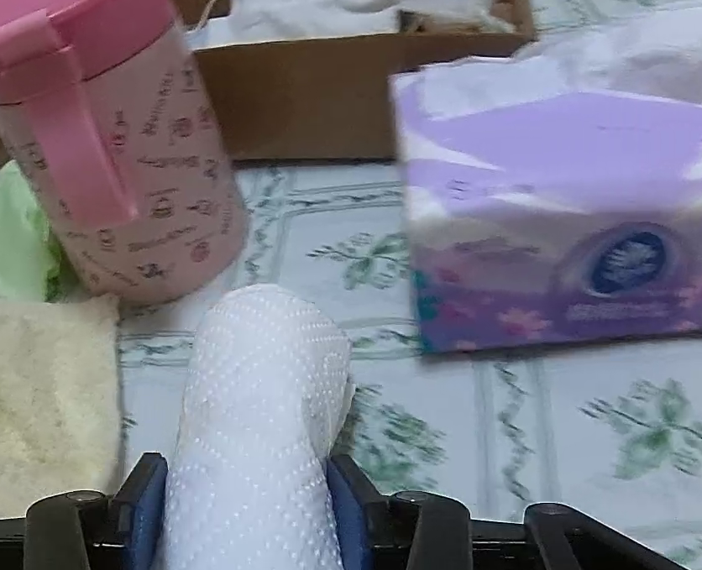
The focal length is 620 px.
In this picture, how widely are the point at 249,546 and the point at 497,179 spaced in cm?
12.5

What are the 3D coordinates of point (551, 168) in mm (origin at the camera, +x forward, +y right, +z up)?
(177, 59, 34)

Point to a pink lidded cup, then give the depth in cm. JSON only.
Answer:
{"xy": [114, 142], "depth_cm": 20.8}

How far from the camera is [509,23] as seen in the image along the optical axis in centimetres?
33.0

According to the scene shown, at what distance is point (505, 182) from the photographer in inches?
6.95

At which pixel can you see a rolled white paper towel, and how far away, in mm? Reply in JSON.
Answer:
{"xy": [261, 402], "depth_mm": 133}

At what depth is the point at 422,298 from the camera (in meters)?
0.194

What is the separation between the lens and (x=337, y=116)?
0.287 meters

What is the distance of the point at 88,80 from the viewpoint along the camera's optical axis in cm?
18.9

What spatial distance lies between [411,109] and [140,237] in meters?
0.115

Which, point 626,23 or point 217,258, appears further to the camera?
point 217,258

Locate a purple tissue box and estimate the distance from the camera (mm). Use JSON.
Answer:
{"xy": [593, 209], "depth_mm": 171}

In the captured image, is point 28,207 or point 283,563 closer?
point 283,563

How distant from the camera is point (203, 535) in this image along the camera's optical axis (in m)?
0.097

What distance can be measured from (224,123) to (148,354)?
0.410 feet

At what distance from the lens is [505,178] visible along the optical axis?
0.581ft

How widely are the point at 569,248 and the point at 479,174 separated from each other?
3.4cm

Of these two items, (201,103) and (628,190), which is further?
(201,103)

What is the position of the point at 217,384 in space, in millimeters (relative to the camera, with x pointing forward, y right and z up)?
(140, -30, -23)

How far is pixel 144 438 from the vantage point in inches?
8.23
